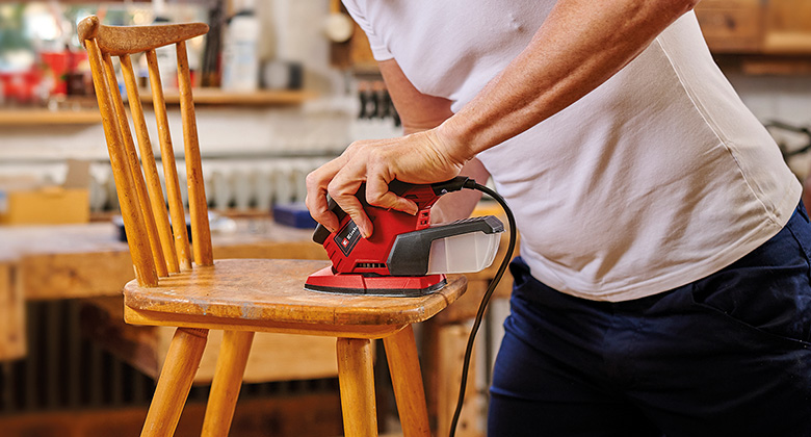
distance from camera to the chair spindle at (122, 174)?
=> Roughly 1.47 meters.
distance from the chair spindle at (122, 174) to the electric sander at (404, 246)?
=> Roughly 0.36 meters.
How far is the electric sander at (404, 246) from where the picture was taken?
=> Roughly 1.43 meters.
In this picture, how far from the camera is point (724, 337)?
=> Roughly 1.45 meters.
